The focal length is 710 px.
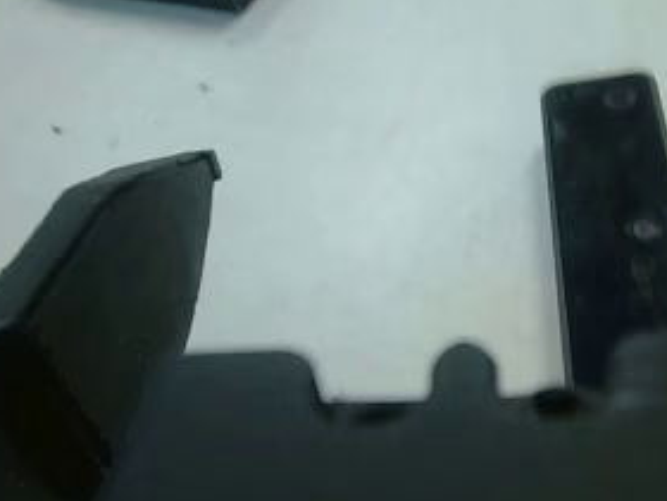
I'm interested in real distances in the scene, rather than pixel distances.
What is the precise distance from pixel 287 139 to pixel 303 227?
0.034 meters

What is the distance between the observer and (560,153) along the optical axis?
151 millimetres

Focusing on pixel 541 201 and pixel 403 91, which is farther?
pixel 403 91

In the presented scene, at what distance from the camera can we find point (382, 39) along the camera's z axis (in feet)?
0.721

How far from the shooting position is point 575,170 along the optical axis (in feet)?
0.484

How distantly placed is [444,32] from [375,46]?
22 millimetres

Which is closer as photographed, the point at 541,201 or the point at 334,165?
the point at 541,201

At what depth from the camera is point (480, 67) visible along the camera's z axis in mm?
199

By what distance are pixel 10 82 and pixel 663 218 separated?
0.757ft

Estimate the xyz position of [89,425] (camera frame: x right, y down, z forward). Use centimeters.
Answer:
(-2.7, 2.0, 9.0)

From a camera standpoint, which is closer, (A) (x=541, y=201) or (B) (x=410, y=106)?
(A) (x=541, y=201)

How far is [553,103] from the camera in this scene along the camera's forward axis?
160 mm

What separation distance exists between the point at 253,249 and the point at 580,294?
90mm

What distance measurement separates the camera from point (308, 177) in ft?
0.649

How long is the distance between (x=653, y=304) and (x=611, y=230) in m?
0.019

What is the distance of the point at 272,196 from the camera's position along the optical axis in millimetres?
198

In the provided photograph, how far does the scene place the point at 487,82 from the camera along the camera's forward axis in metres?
0.195

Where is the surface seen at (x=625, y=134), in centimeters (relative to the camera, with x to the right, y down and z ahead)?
(6.5, -2.6, 14.8)

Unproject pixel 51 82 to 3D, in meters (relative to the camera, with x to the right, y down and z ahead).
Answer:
(-0.095, -0.059, 0.264)

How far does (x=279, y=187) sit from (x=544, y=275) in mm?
79

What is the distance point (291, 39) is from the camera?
235 millimetres
